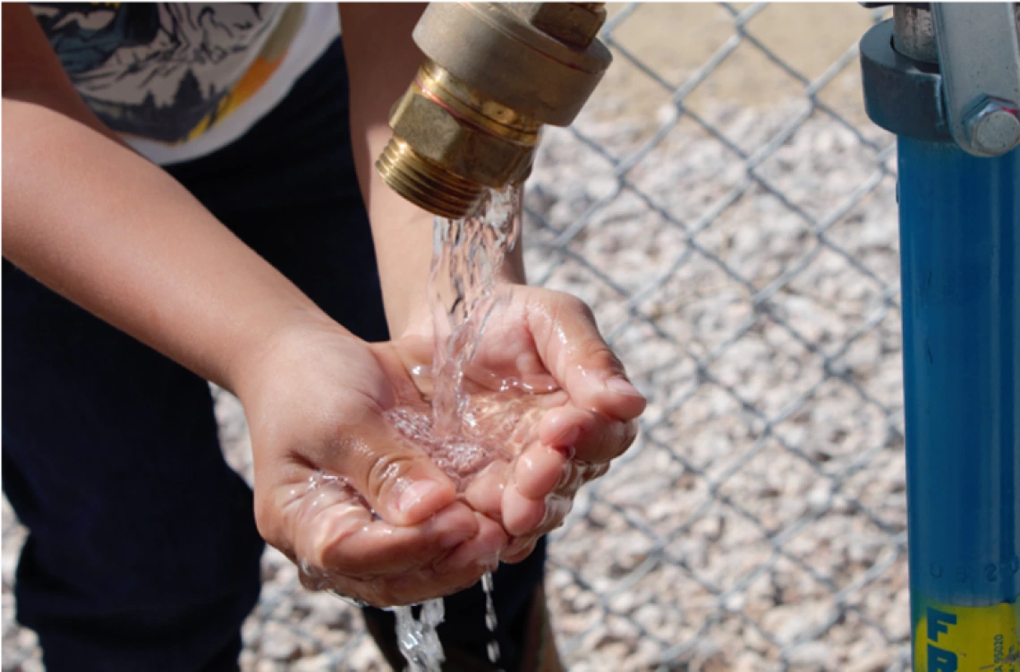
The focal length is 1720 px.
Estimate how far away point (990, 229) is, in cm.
40.0
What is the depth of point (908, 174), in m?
0.405
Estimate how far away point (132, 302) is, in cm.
49.0
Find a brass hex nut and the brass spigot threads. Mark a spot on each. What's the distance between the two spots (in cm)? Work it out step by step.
Brass hex nut: at (459, 143), depth ~ 39.4 cm
Brass spigot threads: at (428, 182), depth ~ 40.9 cm
Gap across the image ~ 1.1 cm
Depth gap = 40.9 - 39.4 = 1.5 cm
Distance = sqrt(gap across the image**2 + depth gap**2) = sqrt(1.1**2 + 1.5**2) = 1.9 cm
